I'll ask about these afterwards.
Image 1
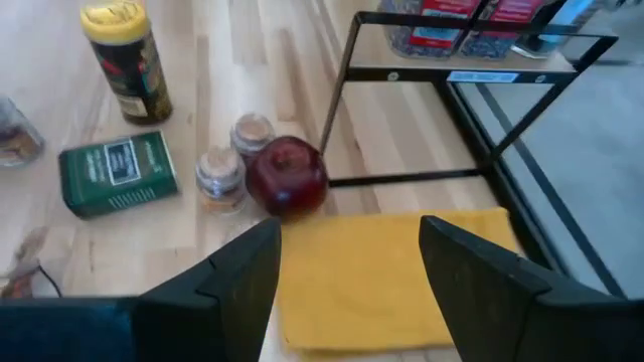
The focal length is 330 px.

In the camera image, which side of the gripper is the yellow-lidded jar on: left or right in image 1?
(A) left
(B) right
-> A
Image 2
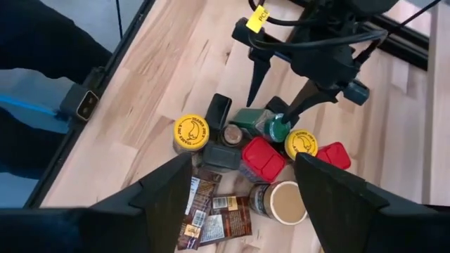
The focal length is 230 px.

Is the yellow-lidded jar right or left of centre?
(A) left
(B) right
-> B
